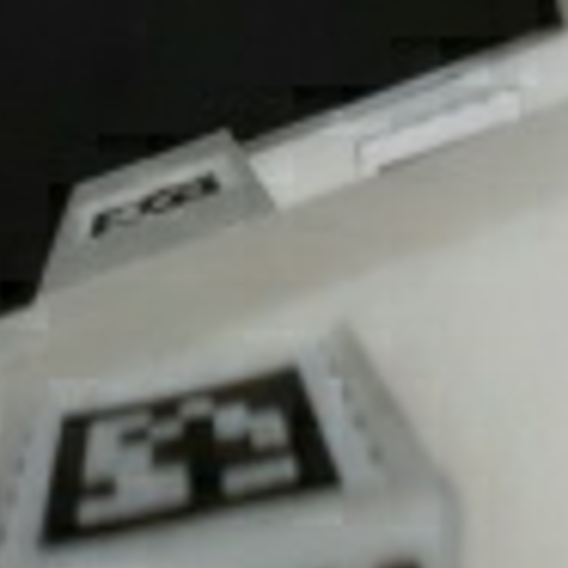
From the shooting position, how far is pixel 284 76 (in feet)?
0.60

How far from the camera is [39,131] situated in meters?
0.18

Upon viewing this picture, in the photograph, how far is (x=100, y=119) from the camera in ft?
0.60

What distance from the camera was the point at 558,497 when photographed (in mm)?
101

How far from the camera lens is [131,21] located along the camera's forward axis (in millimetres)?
180

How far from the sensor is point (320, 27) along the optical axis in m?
0.18

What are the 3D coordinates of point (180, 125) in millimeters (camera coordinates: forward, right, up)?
(183, -20, 17)

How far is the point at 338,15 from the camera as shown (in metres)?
0.18

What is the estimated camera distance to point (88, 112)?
181mm

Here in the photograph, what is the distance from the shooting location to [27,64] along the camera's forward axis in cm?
17.9
